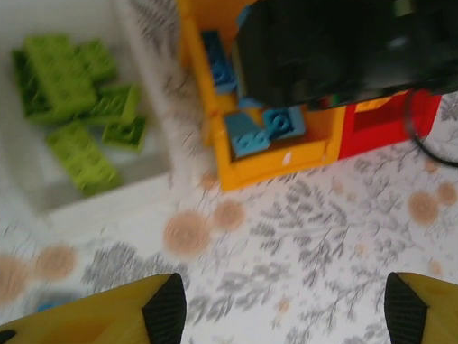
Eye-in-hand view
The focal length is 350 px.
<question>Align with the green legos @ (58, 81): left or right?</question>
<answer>Going by the photo, left.</answer>
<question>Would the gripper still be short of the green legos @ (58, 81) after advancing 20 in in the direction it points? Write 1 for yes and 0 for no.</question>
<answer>0</answer>
